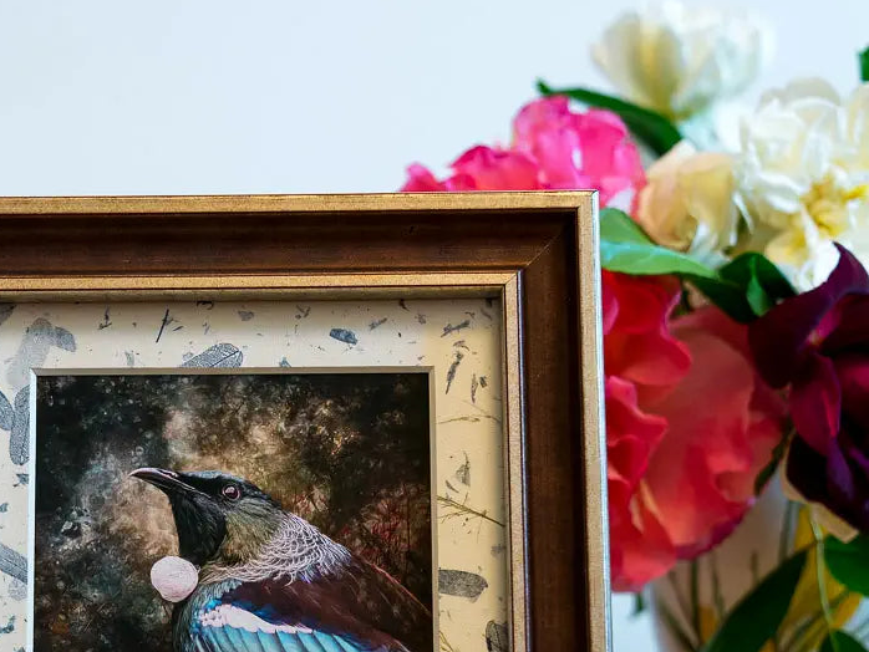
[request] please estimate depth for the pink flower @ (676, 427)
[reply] Looks like 51.0 centimeters.
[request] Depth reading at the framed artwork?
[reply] Somewhere near 43.9 centimeters.
